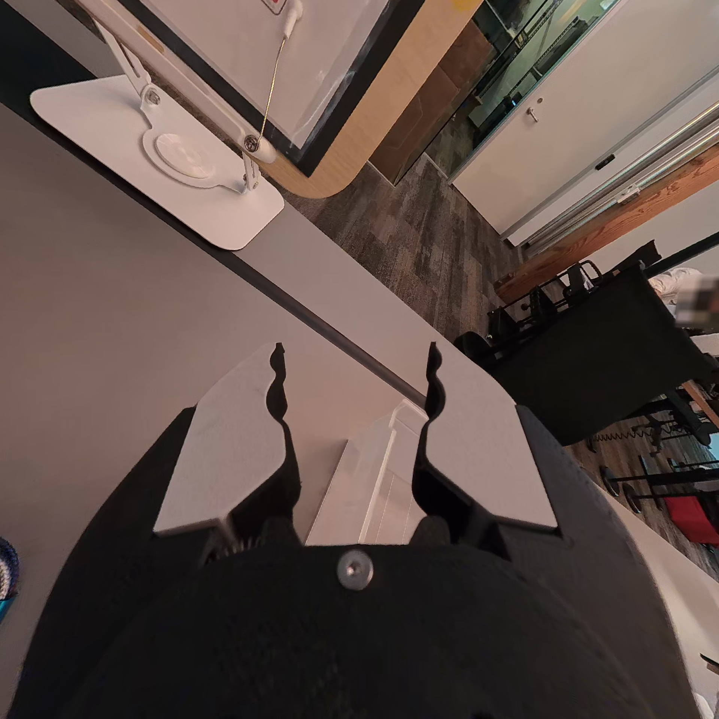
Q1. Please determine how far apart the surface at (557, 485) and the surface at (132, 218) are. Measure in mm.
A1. 398 millimeters

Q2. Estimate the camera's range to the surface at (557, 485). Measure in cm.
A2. 6.8 centimeters

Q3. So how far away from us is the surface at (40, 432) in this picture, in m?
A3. 0.204 meters

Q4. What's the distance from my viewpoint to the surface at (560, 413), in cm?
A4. 83.5 centimeters

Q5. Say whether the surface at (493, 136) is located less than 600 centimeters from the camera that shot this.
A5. Yes

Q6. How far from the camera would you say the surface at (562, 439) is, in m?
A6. 0.910 meters

